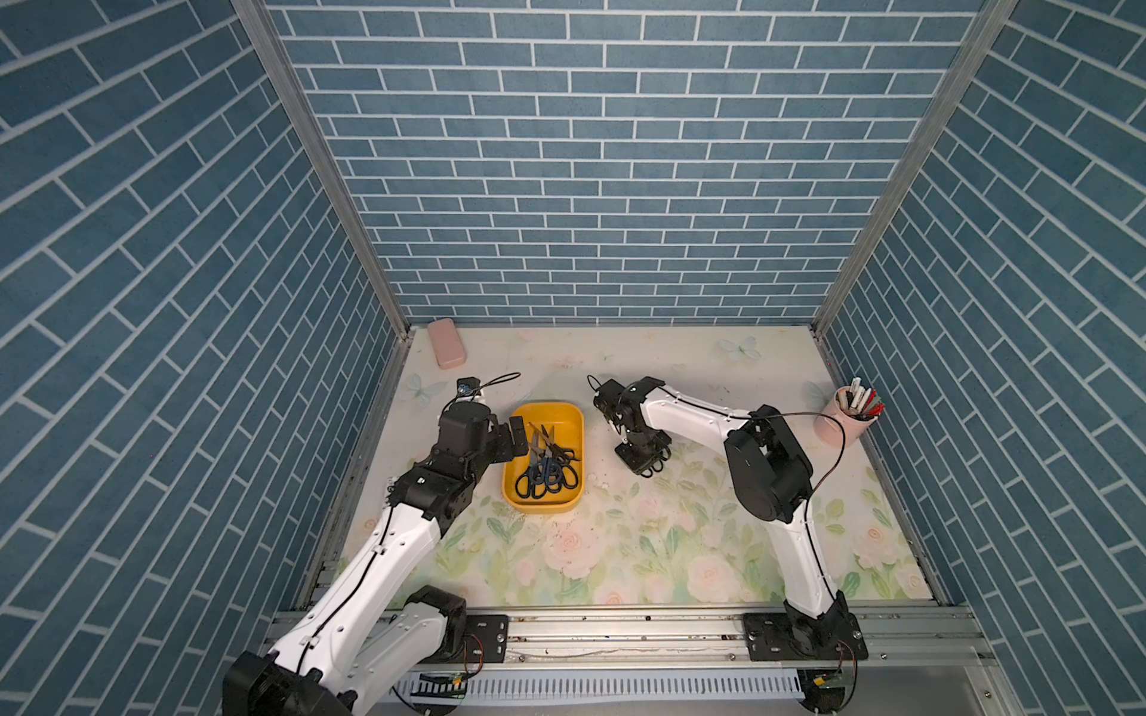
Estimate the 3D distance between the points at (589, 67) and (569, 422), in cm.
70.5
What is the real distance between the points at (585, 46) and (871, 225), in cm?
74.1
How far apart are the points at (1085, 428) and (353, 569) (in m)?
0.942
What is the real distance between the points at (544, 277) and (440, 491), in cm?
71.6
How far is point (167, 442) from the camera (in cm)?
57.5
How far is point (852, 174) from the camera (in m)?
0.940
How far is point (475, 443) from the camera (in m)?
0.605
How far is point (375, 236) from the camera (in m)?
1.050
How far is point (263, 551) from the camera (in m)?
0.746
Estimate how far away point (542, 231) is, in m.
1.042
